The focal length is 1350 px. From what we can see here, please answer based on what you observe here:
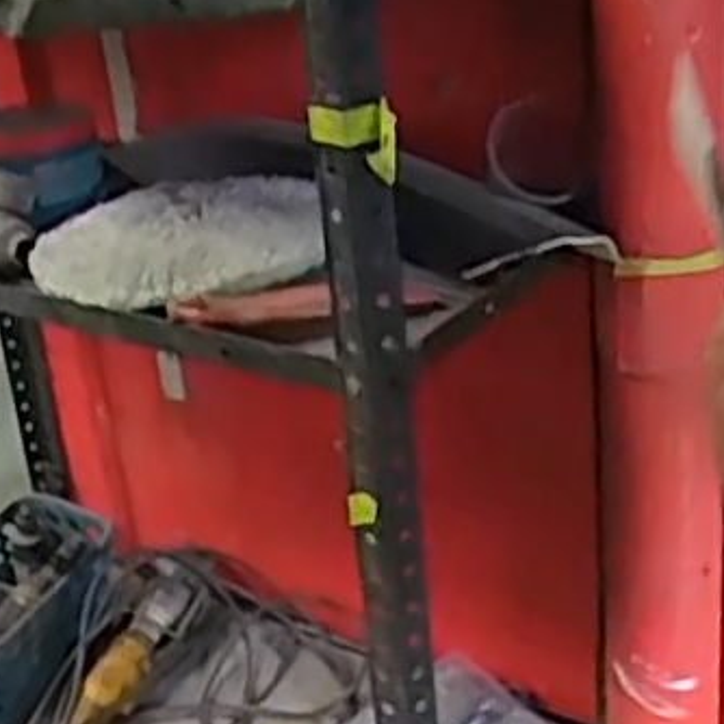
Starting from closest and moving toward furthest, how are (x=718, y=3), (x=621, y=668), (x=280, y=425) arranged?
(x=718, y=3)
(x=621, y=668)
(x=280, y=425)

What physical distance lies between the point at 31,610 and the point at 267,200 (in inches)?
20.76

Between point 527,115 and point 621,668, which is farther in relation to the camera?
point 621,668

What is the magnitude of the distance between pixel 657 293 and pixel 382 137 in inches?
9.89

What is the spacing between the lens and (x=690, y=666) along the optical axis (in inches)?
37.87

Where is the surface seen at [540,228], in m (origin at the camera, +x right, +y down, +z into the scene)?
(0.112, -0.084, 0.848)

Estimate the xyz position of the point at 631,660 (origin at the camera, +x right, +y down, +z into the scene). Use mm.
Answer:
(196, 217, 989)

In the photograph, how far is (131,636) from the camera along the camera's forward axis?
4.151 ft

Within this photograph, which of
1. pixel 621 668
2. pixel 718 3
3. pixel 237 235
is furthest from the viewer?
pixel 621 668

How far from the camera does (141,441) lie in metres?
1.351

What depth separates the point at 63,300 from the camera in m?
0.860

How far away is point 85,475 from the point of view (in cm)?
140.1

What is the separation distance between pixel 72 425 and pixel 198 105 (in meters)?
0.414

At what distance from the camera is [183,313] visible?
811 mm

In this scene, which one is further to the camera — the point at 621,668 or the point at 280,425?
the point at 280,425

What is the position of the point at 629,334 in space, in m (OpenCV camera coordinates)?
(0.171, -0.017, 0.866)

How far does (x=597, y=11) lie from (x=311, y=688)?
740 millimetres

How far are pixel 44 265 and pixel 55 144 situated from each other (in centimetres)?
13.6

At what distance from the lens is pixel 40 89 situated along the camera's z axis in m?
1.141

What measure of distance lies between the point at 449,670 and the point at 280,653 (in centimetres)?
20.4

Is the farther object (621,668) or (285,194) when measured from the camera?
(621,668)

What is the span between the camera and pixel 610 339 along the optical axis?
88.1 centimetres

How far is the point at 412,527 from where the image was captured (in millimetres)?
790
